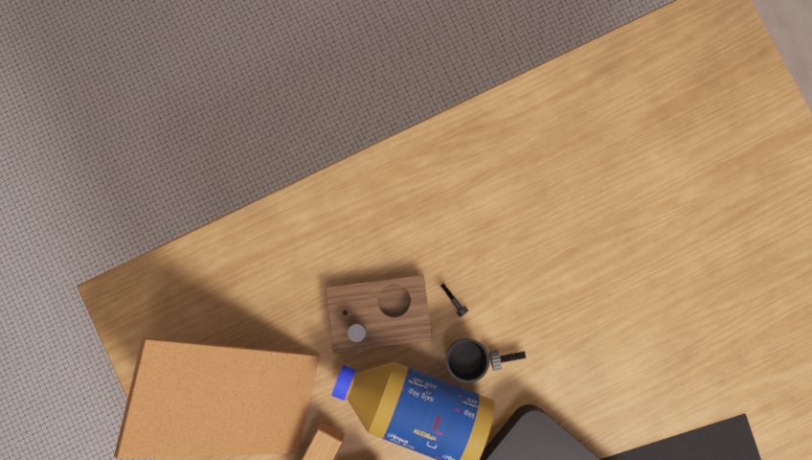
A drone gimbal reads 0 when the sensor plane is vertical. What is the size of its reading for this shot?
86 deg
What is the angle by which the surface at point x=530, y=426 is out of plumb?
90 deg
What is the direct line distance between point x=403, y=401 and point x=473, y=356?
9.5 cm
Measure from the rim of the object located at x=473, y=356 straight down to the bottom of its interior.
2.9 cm
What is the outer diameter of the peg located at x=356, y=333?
1.7 cm
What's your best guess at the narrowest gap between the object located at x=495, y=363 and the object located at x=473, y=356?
0.5 cm
